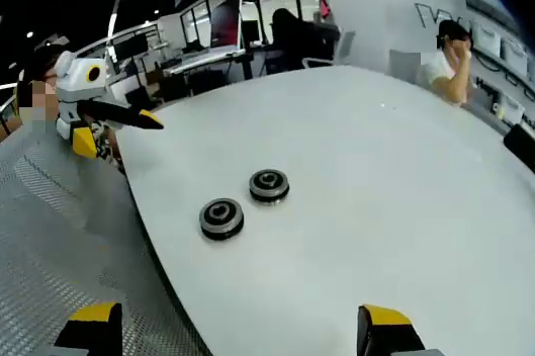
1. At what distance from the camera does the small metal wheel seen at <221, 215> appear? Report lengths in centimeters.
19.6
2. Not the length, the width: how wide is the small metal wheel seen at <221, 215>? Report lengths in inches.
1.6
